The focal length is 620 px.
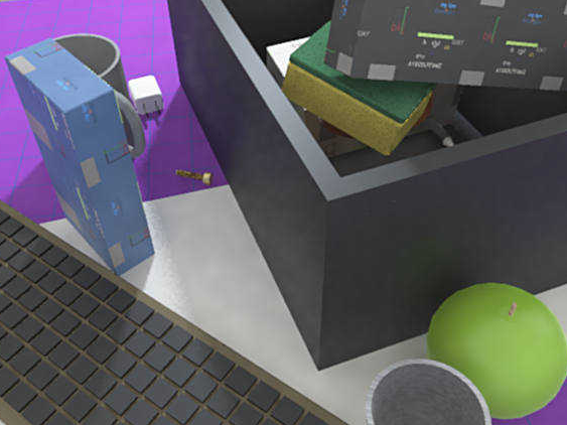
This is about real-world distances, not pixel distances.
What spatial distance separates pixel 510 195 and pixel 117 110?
0.251 metres

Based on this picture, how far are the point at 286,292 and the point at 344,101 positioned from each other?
5.78 inches

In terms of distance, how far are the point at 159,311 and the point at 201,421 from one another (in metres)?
0.095

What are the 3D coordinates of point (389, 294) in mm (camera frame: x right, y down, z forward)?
(67, 52, 399)

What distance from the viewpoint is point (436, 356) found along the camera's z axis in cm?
39.0

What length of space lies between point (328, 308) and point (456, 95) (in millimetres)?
294

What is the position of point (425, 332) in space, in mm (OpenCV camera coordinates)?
(103, 87, 455)

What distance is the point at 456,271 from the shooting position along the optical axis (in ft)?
1.345

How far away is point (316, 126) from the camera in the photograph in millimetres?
543

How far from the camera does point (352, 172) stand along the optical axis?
1.874 feet

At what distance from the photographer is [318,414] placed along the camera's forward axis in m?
0.402

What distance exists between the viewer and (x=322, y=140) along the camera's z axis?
0.560 m

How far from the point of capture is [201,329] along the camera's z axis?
0.448 m

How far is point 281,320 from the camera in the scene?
18.29 inches

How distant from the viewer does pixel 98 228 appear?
45.8 cm

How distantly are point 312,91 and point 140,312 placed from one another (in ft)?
0.667

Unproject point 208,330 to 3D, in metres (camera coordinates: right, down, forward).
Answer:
(-0.055, 0.088, 0.459)

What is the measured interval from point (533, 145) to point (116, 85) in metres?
0.348
